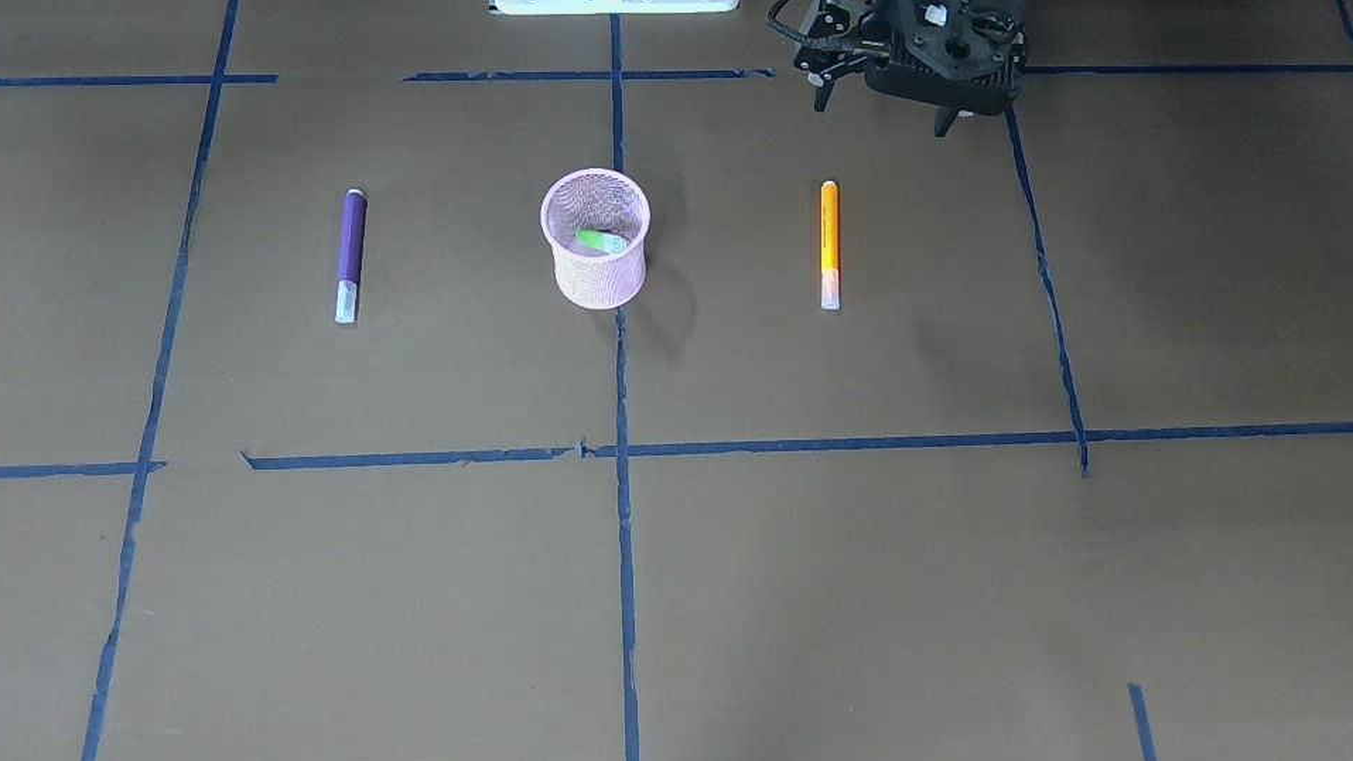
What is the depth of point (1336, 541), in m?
0.832
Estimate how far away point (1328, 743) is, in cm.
75.8
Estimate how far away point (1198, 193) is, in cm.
96.8
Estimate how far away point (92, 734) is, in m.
0.727
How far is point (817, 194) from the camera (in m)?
0.946
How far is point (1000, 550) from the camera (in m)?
0.812
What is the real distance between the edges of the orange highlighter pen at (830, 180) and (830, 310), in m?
0.133
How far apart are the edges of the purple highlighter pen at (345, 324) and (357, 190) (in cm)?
13.3
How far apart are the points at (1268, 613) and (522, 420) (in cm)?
64.3
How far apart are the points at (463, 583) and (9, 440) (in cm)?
40.1
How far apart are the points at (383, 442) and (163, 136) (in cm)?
39.2
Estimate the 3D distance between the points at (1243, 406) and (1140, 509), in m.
0.148
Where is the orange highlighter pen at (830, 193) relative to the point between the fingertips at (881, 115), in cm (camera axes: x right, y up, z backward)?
-0.6, -2.6, -21.9
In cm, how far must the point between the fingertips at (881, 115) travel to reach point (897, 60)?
17.9
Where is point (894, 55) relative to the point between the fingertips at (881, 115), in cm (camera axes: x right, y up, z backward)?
-2.8, -0.7, 17.7
